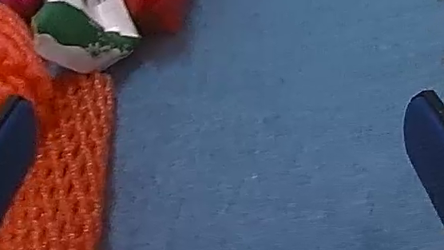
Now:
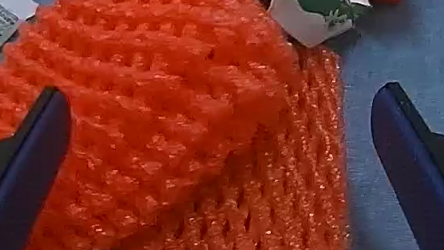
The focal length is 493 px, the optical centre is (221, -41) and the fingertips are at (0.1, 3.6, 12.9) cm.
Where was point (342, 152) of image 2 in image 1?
[99, 147]
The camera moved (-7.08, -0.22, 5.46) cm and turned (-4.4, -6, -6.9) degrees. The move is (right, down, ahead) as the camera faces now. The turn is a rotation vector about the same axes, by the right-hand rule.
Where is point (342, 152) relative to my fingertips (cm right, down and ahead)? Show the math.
In image 1: (99, 147)
Lens distortion: too large to triangulate
Depth by eye ≈ 13.2 cm
Right of the camera ≈ 3.5 cm
Down from the camera ≈ 5.6 cm
Offset = (right, down, depth) - fingertips = (3.5, 5.6, 13.2) - (0.1, 3.6, 12.9) = (3.4, 2.0, 0.3) cm
Between the fingers? no
